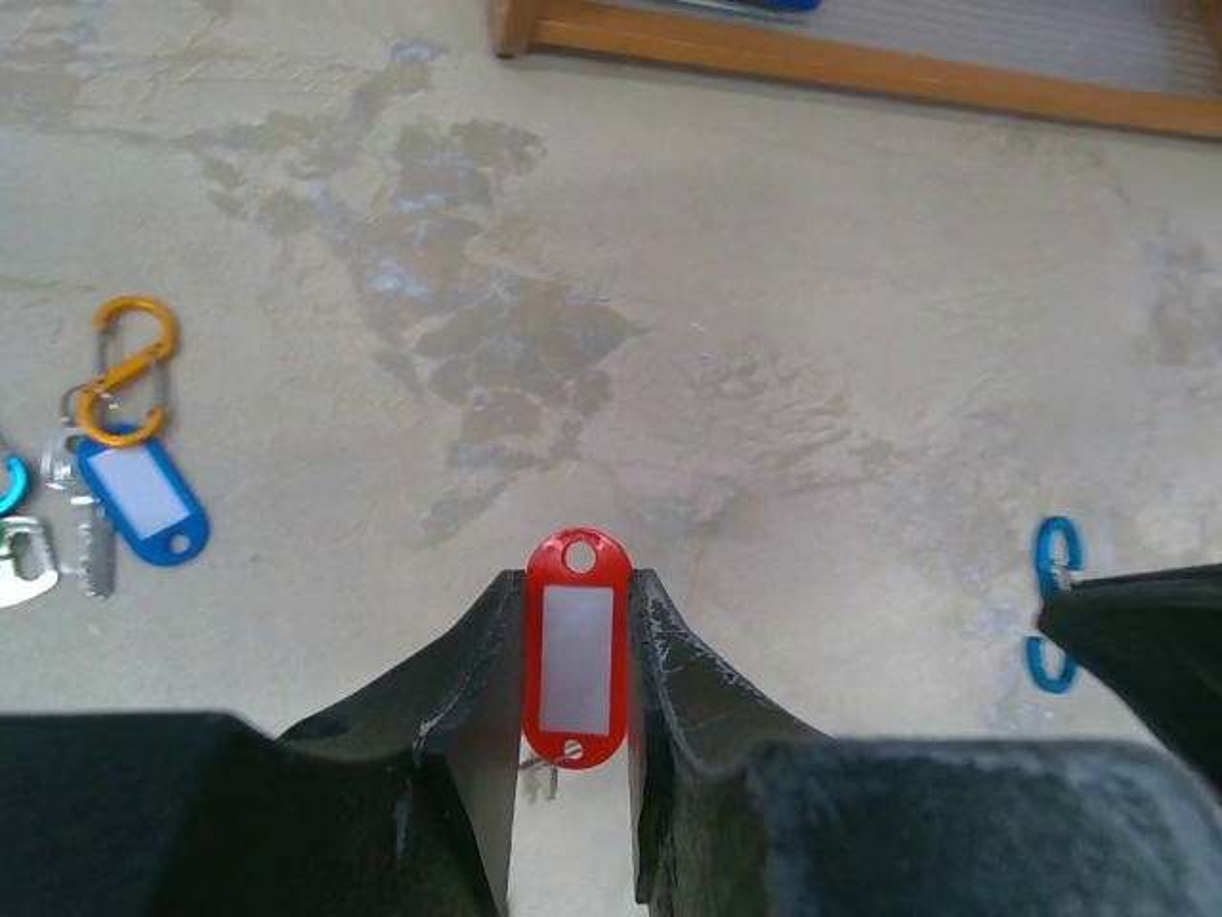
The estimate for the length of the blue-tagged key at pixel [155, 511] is 42 mm.
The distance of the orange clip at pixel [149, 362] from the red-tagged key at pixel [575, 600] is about 175 mm.
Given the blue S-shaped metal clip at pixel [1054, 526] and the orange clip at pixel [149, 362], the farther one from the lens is the blue S-shaped metal clip.
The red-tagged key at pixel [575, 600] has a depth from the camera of 150 mm.
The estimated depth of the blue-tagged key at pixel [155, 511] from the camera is 226 mm.
